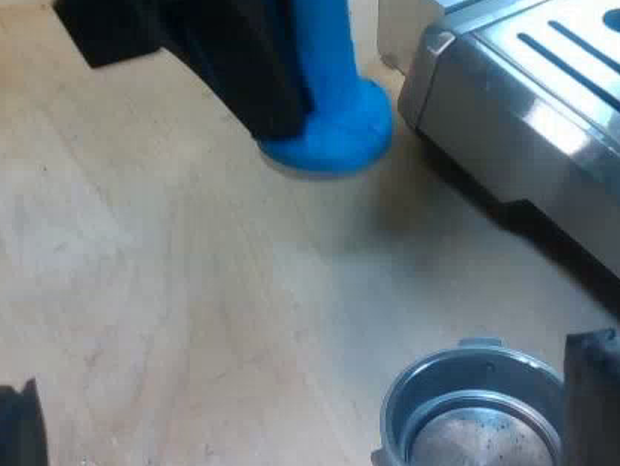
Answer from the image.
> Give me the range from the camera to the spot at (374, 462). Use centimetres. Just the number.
26.9
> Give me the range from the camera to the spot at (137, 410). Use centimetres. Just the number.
31.4
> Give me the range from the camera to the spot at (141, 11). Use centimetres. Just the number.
21.3
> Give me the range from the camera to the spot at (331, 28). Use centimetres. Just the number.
29.0
